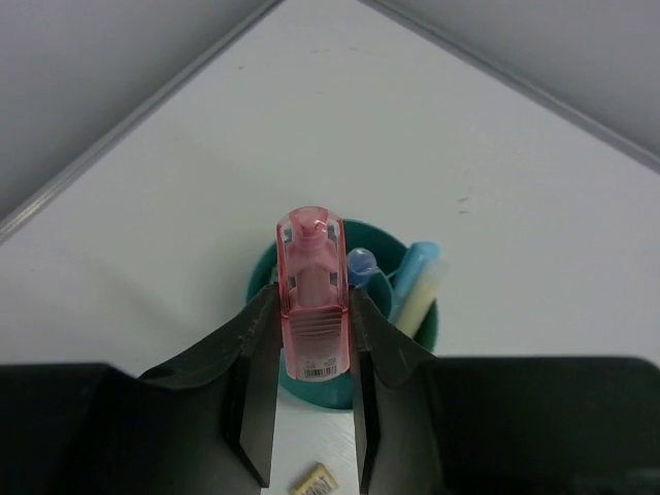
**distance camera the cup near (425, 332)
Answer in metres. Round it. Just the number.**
0.32

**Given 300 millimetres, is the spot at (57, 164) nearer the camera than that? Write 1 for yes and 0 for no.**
0

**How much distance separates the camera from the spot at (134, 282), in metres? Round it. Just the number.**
0.38

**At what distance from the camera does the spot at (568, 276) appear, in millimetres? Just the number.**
454

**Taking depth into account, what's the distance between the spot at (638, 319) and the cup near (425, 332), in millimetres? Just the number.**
298

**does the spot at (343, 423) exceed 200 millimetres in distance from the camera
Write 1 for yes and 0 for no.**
1

